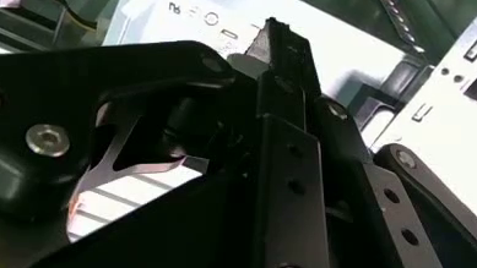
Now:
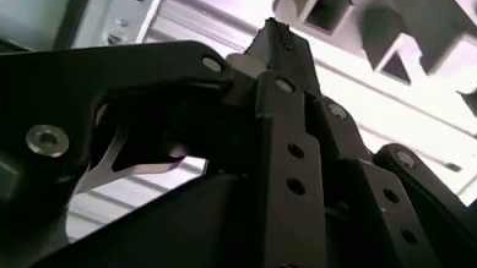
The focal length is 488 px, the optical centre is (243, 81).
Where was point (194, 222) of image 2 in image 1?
on the gripper
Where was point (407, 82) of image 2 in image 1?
out of view
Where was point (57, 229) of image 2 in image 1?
on the gripper
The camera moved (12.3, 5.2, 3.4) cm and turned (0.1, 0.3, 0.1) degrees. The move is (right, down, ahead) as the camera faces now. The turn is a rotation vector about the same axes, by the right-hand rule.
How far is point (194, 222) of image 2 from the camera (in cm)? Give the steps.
Match in image 1: it moves with the camera, so can't triangulate
Estimated depth ≈ 7.9 cm
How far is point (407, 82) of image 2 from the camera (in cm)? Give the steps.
Match in image 1: out of view, so can't triangulate
Estimated depth ≈ 36.0 cm
